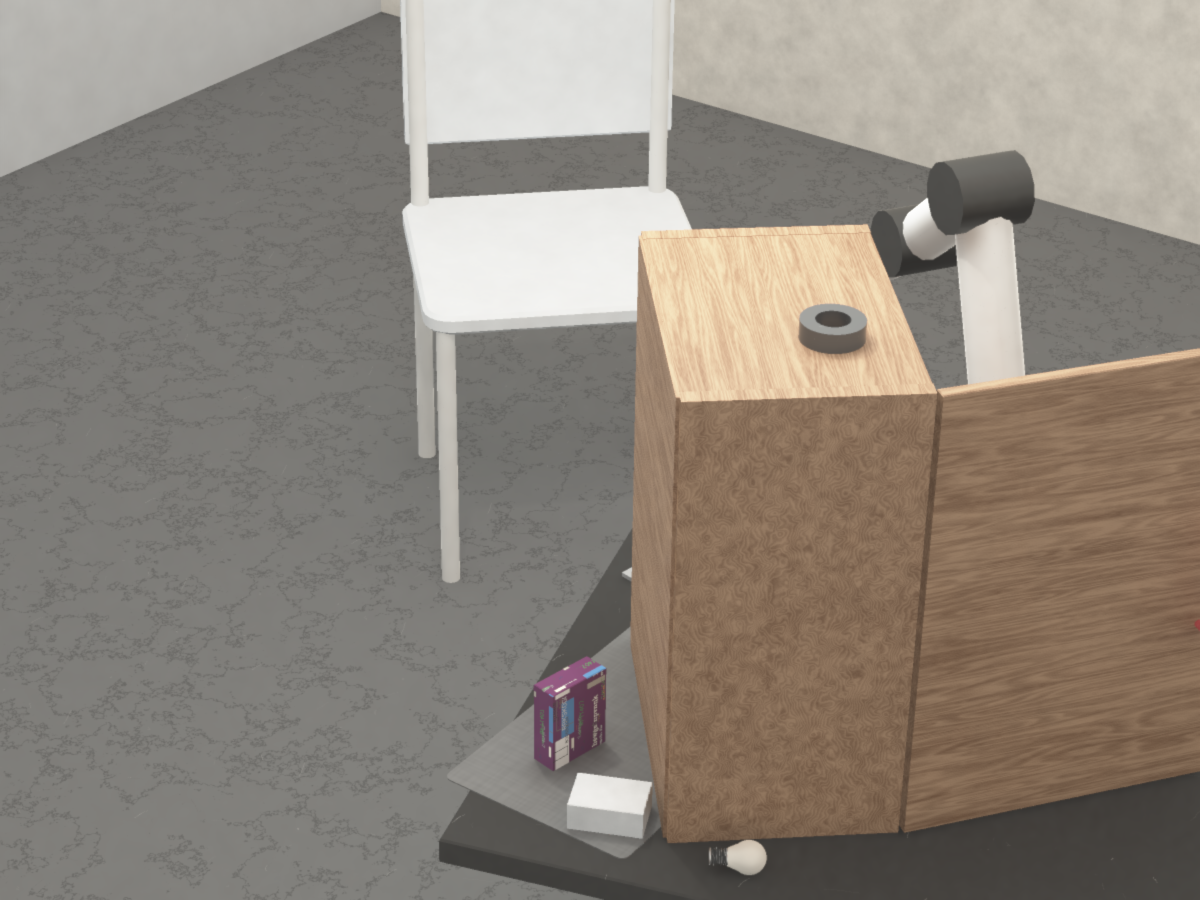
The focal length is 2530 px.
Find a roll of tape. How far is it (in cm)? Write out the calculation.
Position in the image: (832, 328)
Endpoints: (799, 329), (866, 329)
Span in pixels = 866 - 799 = 67 px
Actual span ≈ 5.8 cm
Depth = focal length · actual span / span in pixels = 2530 · 5.8 / 67 = 219.0 cm
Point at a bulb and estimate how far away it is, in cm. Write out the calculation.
Position in the image: (741, 857)
Endpoints: (709, 857), (765, 857)
Span in pixels = 765 - 709 = 56 px
Actual span ≈ 5.2 cm
Depth = focal length · actual span / span in pixels = 2530 · 5.2 / 56 = 234.9 cm
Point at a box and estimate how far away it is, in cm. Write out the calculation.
Position in the image: (609, 805)
Endpoints: (569, 800), (650, 810)
Span in pixels = √((650 - 569)² + (810 - 800)²) = 82 px
Actual span ≈ 7.7 cm
Depth = focal length · actual span / span in pixels = 2530 · 7.7 / 82 = 237.6 cm
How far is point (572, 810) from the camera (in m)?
2.37
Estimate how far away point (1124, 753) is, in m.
2.42
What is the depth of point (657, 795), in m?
2.41
